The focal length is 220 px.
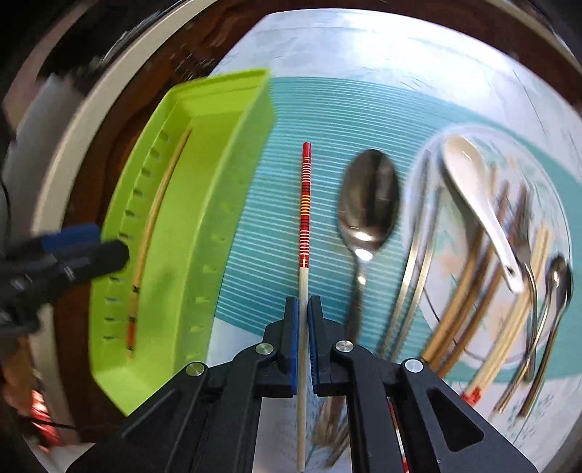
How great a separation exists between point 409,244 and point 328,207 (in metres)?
0.058

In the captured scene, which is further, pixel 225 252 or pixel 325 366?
pixel 225 252

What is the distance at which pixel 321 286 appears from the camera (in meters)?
0.140

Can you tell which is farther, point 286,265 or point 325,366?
point 286,265

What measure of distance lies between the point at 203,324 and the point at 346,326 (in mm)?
96

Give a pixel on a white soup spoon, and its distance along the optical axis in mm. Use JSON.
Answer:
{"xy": [477, 204], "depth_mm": 120}

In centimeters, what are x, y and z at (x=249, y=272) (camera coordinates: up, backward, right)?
(-1.6, -15.2, -3.4)

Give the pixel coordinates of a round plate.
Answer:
(557, 204)

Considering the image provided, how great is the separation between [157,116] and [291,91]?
130mm

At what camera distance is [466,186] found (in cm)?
12.2

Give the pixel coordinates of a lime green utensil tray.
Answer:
(233,120)

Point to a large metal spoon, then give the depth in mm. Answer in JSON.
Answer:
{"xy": [367, 204], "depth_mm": 122}

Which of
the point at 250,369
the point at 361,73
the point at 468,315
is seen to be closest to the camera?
the point at 250,369

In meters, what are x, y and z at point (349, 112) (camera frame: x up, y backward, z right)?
(0.111, -0.156, 0.041)

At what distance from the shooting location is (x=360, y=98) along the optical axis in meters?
0.157

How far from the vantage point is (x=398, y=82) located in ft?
0.498

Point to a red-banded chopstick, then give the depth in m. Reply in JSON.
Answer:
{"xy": [305, 204], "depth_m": 0.138}

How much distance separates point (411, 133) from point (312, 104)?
87mm

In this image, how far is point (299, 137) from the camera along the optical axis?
0.161m

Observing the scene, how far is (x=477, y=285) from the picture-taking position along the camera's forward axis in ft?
0.369

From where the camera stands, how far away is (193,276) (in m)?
0.120

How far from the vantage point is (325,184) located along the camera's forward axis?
5.91 inches
